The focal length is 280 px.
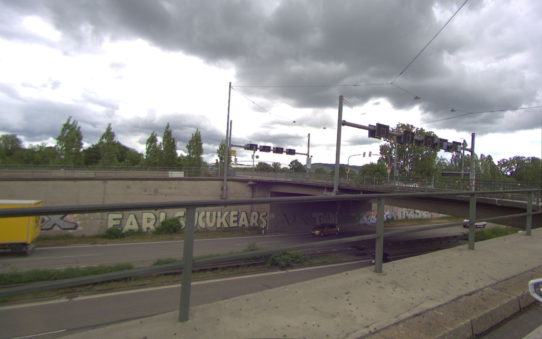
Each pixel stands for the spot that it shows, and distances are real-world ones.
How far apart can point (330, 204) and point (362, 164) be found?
112ft

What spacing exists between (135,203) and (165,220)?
3.65m

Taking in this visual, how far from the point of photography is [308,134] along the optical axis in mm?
64252

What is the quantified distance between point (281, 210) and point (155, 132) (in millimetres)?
22119

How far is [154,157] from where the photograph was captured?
41.0 meters

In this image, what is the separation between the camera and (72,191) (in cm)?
2750

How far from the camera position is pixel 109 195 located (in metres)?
29.1

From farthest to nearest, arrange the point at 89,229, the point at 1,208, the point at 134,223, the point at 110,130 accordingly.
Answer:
the point at 110,130, the point at 134,223, the point at 89,229, the point at 1,208

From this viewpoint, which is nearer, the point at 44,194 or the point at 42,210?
the point at 42,210

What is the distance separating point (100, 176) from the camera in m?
28.6

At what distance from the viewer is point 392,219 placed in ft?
171

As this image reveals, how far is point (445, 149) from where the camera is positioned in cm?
3563

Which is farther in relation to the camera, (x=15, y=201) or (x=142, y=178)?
(x=142, y=178)

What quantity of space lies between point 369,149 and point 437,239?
994 inches

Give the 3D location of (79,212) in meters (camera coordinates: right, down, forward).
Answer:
(-19.34, 3.89, 27.78)

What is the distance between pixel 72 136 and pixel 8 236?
1984 centimetres

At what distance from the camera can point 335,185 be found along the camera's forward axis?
25071mm

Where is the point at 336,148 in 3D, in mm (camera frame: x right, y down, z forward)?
(5747, -1985, 25106)

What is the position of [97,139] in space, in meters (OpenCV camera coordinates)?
(-24.49, -4.27, 38.83)

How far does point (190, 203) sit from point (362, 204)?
2973cm

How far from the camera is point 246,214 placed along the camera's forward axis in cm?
3699

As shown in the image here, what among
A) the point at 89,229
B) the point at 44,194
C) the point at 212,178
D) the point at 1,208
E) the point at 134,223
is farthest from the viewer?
the point at 212,178

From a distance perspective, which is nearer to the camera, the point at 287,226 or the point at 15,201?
the point at 15,201
